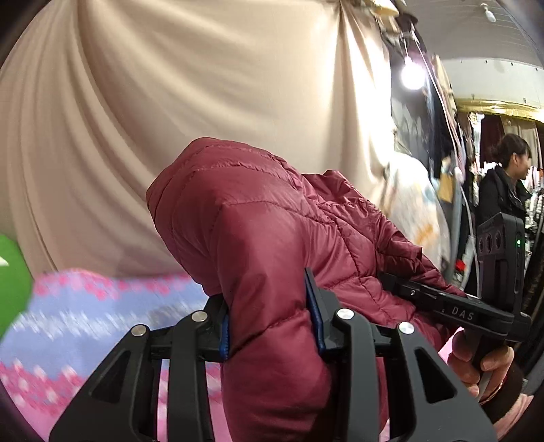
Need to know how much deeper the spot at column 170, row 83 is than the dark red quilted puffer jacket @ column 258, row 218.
258 mm
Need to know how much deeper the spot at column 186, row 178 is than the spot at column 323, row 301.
28 mm
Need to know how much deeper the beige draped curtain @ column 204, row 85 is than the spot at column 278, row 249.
307 mm
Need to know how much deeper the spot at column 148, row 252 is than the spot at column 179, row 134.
74 mm
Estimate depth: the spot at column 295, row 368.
61 mm
